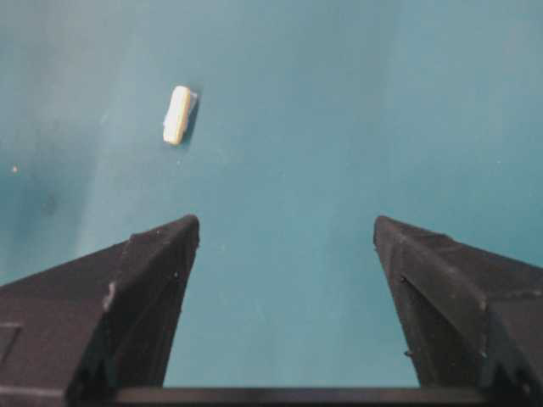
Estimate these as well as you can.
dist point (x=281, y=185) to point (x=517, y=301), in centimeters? about 15.4 cm
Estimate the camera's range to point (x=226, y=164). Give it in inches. about 9.3 in
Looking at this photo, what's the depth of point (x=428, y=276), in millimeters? about 114 mm
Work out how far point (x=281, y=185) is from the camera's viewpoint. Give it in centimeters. about 23.6 cm
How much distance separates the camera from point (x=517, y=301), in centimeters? about 8.8 cm
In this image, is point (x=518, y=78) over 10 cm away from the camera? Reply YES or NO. YES
